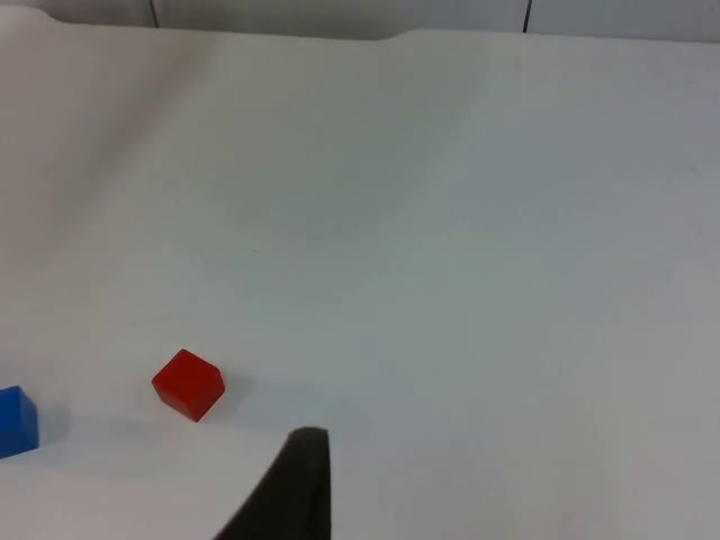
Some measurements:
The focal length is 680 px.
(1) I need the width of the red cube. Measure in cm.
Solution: roughly 3.9 centimetres
